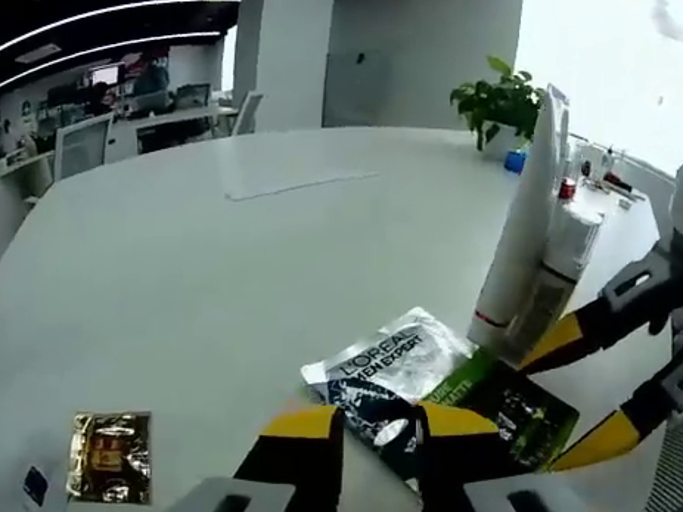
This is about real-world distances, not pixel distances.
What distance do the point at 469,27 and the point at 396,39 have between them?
0.860 meters

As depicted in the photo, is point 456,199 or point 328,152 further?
point 328,152

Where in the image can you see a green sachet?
[524,412]

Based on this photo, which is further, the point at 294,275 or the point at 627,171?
the point at 627,171

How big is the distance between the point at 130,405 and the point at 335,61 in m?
4.068

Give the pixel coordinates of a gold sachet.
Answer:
(111, 453)

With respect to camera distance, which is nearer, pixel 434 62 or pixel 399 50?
pixel 434 62

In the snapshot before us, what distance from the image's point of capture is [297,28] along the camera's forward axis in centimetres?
236.7

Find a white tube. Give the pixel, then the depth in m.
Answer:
[524,220], 0.156 m

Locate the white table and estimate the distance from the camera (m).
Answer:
(222, 279), 0.280 m

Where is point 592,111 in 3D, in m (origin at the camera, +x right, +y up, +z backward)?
(1.813, 1.106, -1.567)

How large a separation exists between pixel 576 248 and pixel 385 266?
19.2 centimetres

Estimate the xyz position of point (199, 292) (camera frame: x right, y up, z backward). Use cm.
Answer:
(-12.9, -3.2, -26.3)

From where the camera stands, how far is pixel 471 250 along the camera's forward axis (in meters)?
0.353

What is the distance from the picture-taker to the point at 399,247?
0.349 meters

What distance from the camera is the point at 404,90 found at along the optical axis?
280.2cm

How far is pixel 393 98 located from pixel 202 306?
127.61 inches

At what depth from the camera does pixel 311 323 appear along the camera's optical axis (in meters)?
0.238

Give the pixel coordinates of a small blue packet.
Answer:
[378, 412]

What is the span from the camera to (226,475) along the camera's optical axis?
5.09 inches

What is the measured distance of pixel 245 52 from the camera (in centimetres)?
249.7

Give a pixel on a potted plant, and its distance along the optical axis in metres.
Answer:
(494,101), 0.826 metres

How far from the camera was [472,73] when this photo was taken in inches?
87.18
